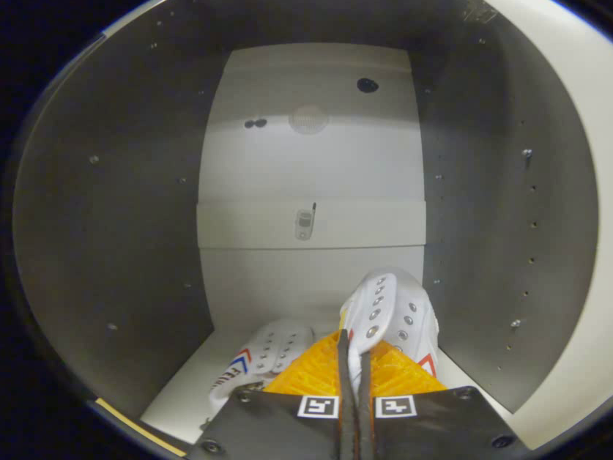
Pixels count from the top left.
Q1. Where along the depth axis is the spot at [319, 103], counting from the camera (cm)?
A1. Approx. 32.9 centimeters.

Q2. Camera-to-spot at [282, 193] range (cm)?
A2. Approx. 33.1 centimeters.

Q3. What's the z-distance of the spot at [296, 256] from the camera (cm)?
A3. Approx. 33.2 centimeters.

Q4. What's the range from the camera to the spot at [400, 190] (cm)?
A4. Approx. 32.3 centimeters.

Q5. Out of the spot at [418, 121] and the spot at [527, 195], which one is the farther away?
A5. The spot at [418, 121].

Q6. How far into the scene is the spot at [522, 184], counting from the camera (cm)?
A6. Approx. 12.3 centimeters.

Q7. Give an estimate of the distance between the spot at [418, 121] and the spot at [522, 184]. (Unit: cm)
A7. Approx. 25.6 centimeters.

